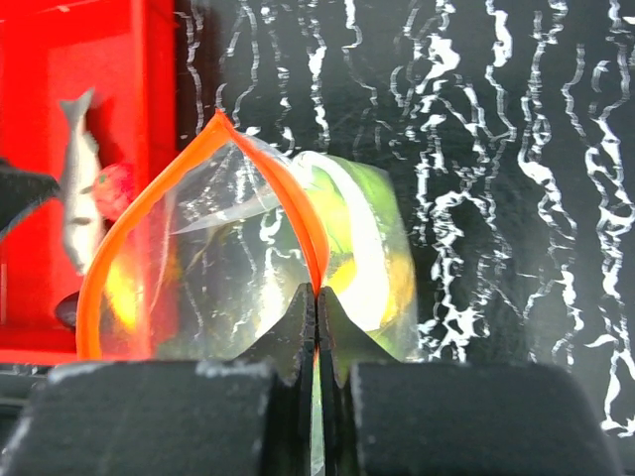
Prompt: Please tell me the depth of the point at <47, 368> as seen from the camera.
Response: Its depth is about 0.482 meters.

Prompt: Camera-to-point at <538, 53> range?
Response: Its depth is about 0.350 meters.

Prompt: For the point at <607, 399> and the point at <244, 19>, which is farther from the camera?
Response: The point at <244, 19>, I'd say.

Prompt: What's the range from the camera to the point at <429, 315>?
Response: Somewhere near 0.371 meters.

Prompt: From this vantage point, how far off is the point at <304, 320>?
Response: Depth: 0.105 meters.

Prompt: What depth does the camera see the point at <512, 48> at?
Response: Somewhere near 0.355 meters.

